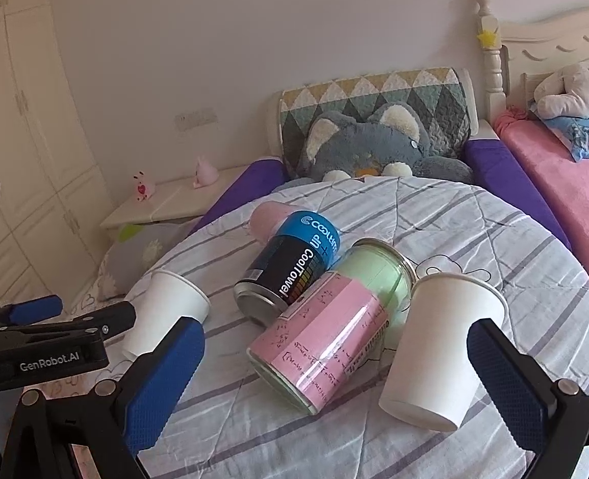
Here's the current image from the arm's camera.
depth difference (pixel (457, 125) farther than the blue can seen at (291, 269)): 23.6 inches
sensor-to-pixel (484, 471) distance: 4.8 inches
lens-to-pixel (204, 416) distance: 8.7 inches
